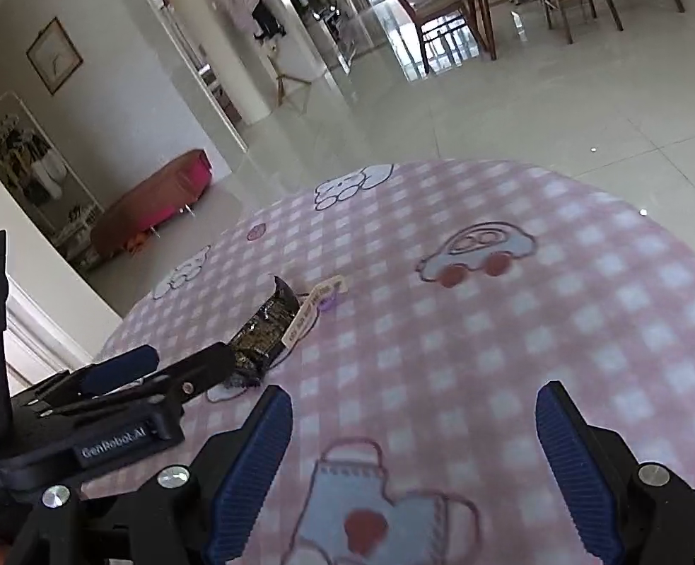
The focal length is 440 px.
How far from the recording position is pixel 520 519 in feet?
0.424

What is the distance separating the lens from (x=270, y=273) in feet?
1.082

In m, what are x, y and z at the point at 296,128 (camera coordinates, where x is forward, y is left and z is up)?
(3.040, 0.393, 1.113)

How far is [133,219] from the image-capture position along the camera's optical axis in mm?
2918

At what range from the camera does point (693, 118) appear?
1126mm

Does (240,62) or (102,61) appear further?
(240,62)

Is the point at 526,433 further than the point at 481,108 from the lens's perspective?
No

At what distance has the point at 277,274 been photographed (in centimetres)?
32.3

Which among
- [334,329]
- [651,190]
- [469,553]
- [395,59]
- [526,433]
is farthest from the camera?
[395,59]

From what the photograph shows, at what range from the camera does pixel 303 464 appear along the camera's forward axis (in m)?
0.194

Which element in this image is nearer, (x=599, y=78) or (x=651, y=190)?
(x=651, y=190)

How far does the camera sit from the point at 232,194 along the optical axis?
2694 mm

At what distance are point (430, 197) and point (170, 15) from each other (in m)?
3.890

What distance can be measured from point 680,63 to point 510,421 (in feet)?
7.170

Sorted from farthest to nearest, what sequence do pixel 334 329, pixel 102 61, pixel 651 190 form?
pixel 102 61 > pixel 651 190 > pixel 334 329

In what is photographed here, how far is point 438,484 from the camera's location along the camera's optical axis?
15.5 cm

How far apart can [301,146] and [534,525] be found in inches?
107.93

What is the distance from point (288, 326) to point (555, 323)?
15.3cm

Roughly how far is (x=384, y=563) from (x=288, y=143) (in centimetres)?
294.4

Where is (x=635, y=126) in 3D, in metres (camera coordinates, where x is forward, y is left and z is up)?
(1.255, -1.023, 0.573)

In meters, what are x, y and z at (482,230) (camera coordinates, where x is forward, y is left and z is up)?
(0.239, -0.076, 0.030)

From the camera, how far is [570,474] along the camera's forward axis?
0.254 ft

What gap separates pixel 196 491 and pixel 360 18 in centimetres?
530.3
